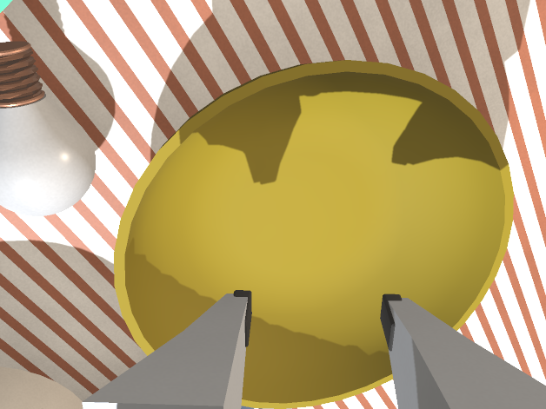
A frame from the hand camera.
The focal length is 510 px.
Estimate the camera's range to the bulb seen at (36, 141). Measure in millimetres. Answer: 133 millimetres
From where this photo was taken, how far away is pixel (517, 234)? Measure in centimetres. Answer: 22.1 centimetres
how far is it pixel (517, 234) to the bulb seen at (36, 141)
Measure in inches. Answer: 7.5 inches
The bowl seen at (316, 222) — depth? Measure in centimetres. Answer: 19.2 centimetres
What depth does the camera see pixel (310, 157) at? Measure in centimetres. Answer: 17.8 centimetres
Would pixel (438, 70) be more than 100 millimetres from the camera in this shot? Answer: yes
